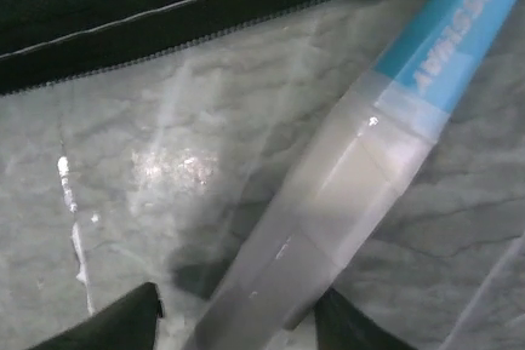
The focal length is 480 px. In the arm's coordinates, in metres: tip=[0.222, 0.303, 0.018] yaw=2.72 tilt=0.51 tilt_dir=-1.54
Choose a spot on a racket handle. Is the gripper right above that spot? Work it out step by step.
Racket handle: at (267, 300)
Spot straight below the gripper: (234, 296)
Error right in the image ≈ 0.013 m
Error up in the image ≈ 0.010 m
Image right, in the arm's axes = (cos(yaw), sin(yaw)) = (cos(2.72), sin(2.72)) = (-0.912, 0.409)
Image up, in the arm's axes = (-sin(yaw), cos(yaw)) = (-0.409, -0.912)
Move = error right × image right + error up × image up = 0.013 × (-0.912, 0.409) + 0.010 × (-0.409, -0.912) = (-0.016, -0.004) m
Target = tip + move = (0.222, 0.303) + (-0.016, -0.004) = (0.206, 0.299) m
Length of the move = √((-0.016)² + (-0.004)²) = 0.016 m
Lined up (within 0.02 m)? 0.016 < 0.02, so yes
